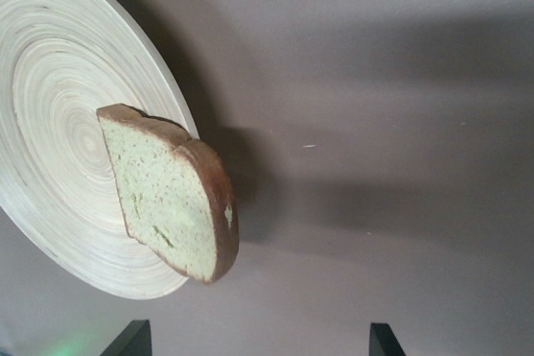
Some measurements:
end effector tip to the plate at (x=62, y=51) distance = 27.8 cm
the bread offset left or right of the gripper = Left by 6.2 cm
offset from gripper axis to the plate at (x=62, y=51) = Left by 16.9 cm, up by 16.0 cm
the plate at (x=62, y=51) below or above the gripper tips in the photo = Above
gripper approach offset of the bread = 8.7 cm
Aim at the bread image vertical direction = Up
